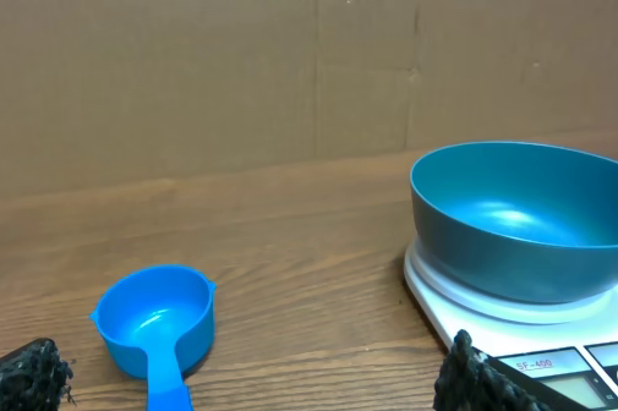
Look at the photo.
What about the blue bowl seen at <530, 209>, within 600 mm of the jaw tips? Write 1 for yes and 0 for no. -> 1
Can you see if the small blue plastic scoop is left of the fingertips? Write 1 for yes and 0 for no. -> 1
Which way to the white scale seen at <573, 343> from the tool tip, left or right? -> right
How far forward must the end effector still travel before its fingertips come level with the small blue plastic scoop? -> 195 mm
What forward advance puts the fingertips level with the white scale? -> 131 mm
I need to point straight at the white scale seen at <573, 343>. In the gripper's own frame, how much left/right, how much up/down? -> right by 212 mm; down by 117 mm
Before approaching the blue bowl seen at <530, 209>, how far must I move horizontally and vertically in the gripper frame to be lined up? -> right by 244 mm; down by 74 mm
